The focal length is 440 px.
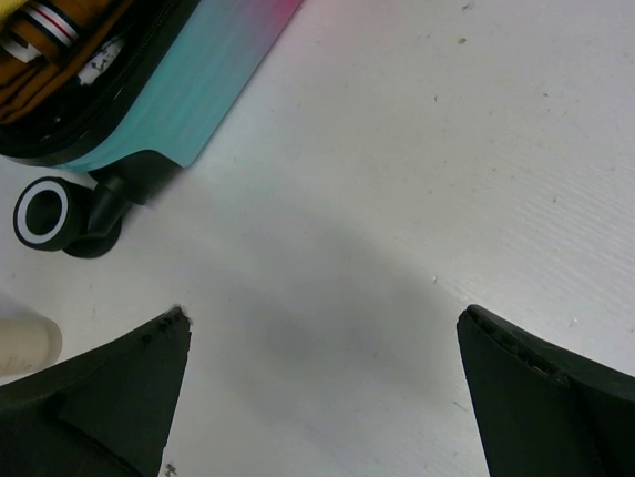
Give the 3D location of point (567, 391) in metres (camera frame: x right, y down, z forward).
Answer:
(0.047, 0.029, 0.079)

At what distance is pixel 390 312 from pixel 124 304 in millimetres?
202

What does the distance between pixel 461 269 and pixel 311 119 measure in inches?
6.03

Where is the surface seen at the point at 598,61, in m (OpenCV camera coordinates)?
(0.191, -0.120, 0.292)

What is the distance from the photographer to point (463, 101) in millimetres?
306

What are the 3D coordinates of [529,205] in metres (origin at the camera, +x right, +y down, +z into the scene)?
(0.140, -0.022, 0.284)

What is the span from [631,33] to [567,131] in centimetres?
8.1

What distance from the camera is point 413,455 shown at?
273 mm

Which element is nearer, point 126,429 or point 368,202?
point 126,429

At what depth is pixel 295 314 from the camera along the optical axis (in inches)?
12.00

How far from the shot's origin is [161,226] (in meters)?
0.339

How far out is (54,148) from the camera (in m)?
0.231

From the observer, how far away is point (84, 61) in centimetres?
29.4

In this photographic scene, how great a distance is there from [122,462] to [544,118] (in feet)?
1.009

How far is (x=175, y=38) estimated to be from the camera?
23.5cm

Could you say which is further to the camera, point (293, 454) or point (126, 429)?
point (293, 454)

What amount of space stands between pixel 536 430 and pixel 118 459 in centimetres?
9.3

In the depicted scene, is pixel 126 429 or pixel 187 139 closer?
pixel 126 429

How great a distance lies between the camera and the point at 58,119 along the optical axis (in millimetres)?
304

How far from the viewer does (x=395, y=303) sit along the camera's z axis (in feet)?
0.957

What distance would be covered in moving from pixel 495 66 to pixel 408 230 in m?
0.132
